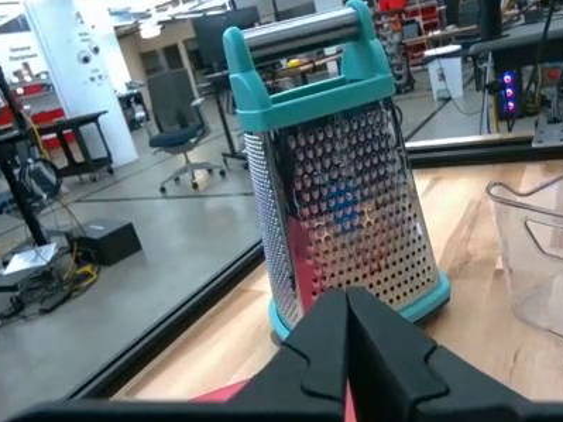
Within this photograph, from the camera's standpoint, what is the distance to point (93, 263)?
3087 millimetres

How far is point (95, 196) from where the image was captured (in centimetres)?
489.6

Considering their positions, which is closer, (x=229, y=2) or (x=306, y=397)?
(x=306, y=397)

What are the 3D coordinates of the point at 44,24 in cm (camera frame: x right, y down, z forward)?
(-232.1, -182.5, 462.2)

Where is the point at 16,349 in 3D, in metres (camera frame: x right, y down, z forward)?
(-1.325, 0.694, 2.317)

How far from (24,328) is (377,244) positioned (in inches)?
106.14

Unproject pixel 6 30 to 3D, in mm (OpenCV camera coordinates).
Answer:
(-2803, -1841, 4821)

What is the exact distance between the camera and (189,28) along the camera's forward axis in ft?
17.252

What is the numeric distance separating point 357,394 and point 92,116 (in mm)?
4876

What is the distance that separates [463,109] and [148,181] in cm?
333.0

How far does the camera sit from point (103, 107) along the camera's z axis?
4.998 metres

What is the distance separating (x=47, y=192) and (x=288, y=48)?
3.264 m

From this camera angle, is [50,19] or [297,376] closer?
[297,376]

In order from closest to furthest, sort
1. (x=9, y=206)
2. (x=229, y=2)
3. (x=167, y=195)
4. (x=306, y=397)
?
(x=306, y=397) < (x=9, y=206) < (x=167, y=195) < (x=229, y=2)

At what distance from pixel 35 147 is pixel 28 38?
8.362 feet

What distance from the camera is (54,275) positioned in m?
2.947

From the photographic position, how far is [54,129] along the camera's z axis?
4.219 m

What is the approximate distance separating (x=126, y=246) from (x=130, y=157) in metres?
2.289

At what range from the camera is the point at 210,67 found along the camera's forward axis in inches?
171.18

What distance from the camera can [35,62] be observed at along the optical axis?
4.974 meters

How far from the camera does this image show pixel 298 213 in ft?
1.064

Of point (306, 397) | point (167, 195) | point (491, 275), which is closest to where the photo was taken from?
point (306, 397)

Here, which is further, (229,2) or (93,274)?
(229,2)
